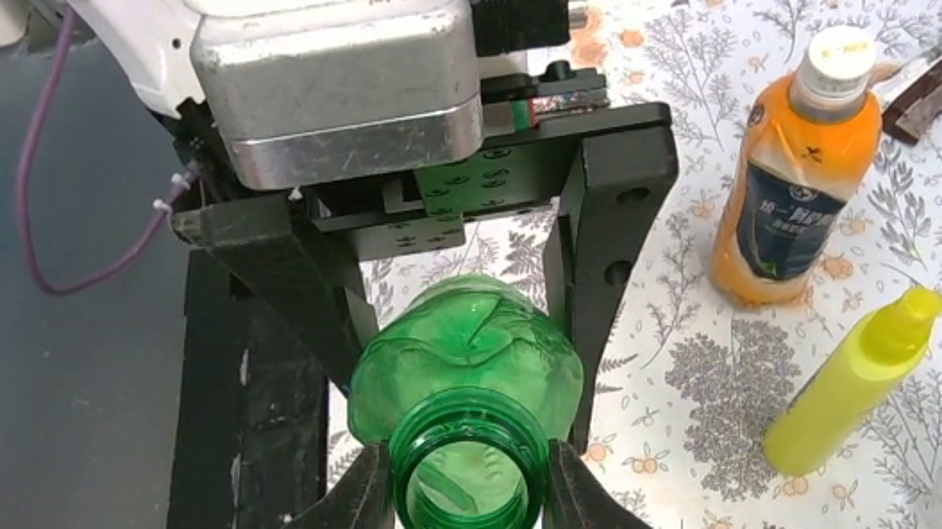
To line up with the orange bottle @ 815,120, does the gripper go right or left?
Right.
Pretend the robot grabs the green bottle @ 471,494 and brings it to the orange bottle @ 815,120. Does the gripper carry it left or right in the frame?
Right.
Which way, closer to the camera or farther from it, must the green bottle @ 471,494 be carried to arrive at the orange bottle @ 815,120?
Farther.
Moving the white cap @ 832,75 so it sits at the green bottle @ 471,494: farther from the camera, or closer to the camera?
Closer.
